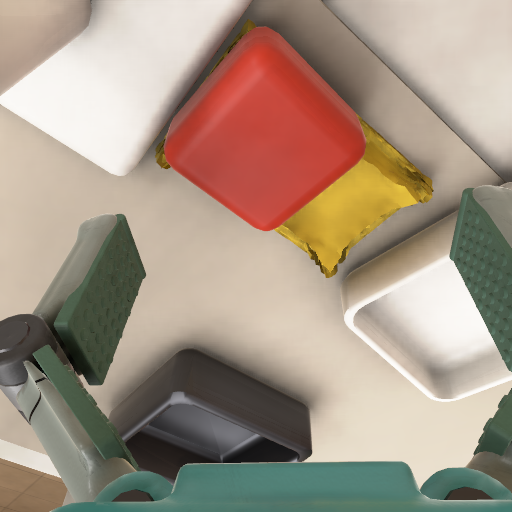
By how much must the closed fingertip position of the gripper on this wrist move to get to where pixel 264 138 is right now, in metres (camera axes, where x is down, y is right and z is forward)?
(-0.031, -0.008, 0.010)

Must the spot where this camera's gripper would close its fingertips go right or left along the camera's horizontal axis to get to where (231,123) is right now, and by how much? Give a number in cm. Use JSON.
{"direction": "left", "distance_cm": 1.8}

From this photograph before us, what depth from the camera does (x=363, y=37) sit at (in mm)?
159

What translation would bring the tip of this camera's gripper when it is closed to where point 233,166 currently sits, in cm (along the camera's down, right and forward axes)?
(-2.4, -1.8, 1.7)

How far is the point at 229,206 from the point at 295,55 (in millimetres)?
56

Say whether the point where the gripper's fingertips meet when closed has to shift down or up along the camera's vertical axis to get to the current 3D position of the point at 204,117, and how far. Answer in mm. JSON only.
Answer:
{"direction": "up", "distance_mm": 37}

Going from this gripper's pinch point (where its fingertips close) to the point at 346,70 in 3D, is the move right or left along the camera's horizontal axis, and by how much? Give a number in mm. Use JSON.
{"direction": "right", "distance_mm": 23}

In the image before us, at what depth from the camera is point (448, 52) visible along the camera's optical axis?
16.1cm

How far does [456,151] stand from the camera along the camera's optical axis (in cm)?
18.1

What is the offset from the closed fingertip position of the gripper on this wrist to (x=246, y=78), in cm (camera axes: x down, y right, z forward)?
(-4.6, -1.3, -0.3)

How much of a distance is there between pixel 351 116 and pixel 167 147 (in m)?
0.064

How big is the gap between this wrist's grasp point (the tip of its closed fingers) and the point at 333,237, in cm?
7.3

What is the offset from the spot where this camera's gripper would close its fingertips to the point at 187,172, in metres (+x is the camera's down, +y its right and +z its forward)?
(-0.022, -0.034, 0.019)

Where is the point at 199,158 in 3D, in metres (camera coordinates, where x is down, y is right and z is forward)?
(-0.033, -0.019, 0.150)

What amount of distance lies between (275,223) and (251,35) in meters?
0.065

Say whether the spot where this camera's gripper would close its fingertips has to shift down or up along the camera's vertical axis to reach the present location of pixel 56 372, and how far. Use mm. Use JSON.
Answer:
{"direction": "down", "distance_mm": 30}

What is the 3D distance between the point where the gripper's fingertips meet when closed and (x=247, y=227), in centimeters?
7.5

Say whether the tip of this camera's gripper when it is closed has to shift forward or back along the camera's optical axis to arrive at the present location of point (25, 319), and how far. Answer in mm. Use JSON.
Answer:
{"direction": "back", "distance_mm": 35}

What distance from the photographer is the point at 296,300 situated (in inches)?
9.42

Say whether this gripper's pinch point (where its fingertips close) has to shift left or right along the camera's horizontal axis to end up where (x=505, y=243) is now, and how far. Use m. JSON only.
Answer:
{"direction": "right", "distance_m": 0.047}
